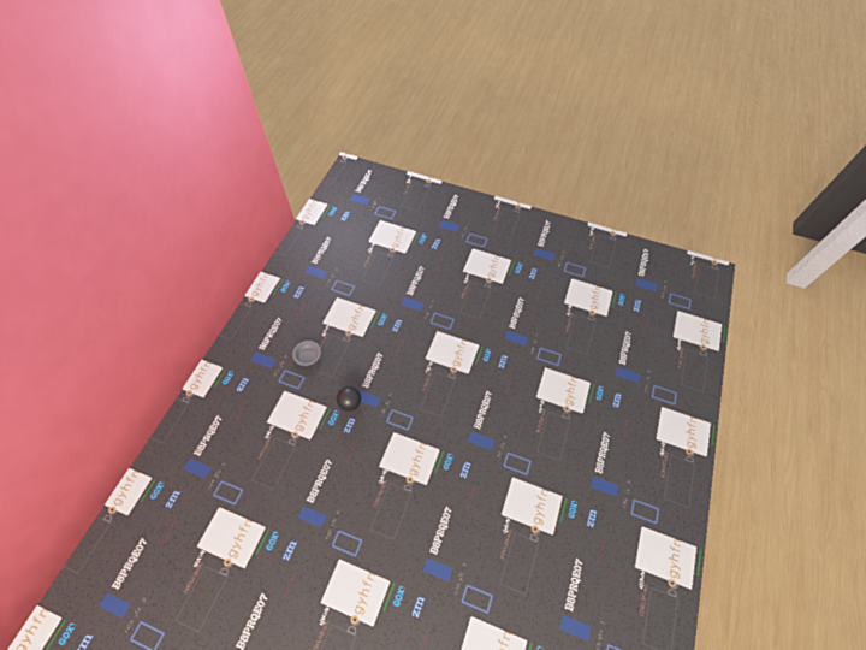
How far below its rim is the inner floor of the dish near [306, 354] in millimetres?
9 mm
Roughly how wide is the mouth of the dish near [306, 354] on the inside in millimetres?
42 mm
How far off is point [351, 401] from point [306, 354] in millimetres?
147 mm
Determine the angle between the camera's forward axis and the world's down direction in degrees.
29 degrees
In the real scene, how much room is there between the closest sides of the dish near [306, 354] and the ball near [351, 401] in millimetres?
80 mm
